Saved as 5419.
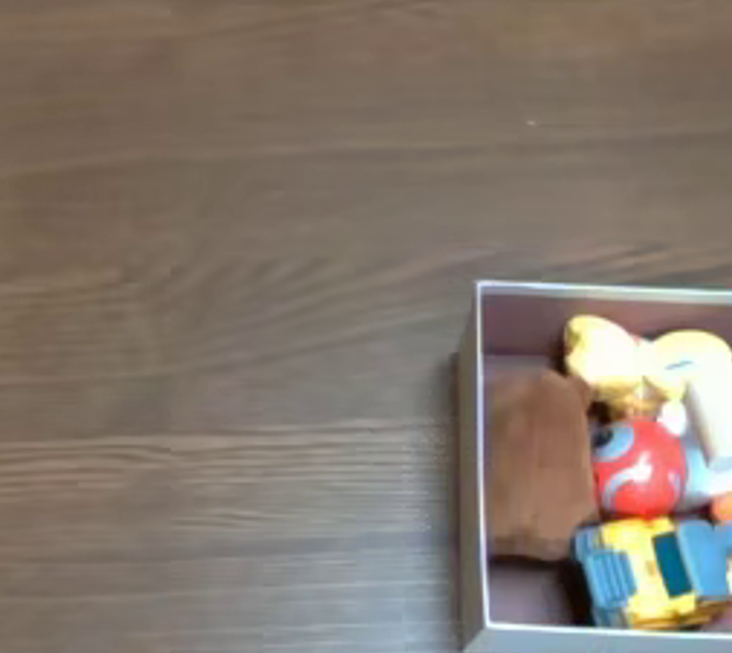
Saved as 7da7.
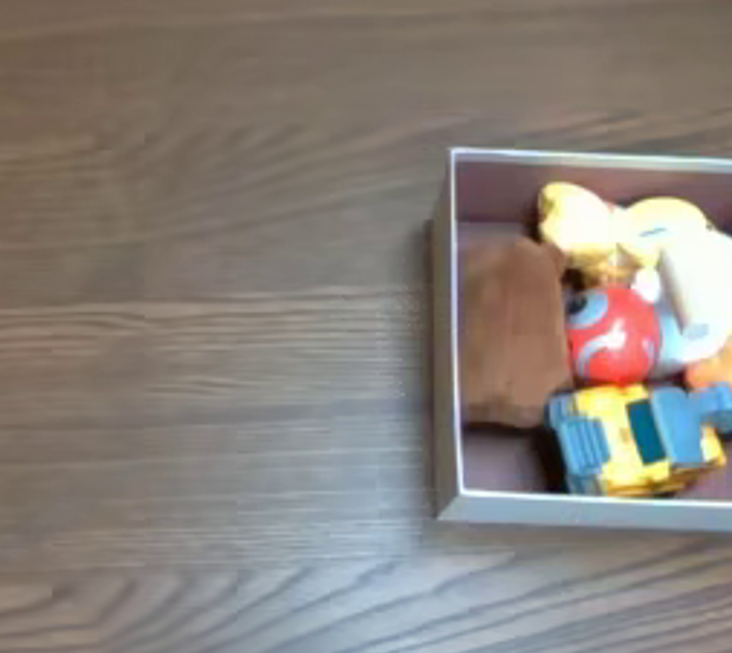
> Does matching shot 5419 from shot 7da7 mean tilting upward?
yes
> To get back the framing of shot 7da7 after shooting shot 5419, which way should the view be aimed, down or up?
down
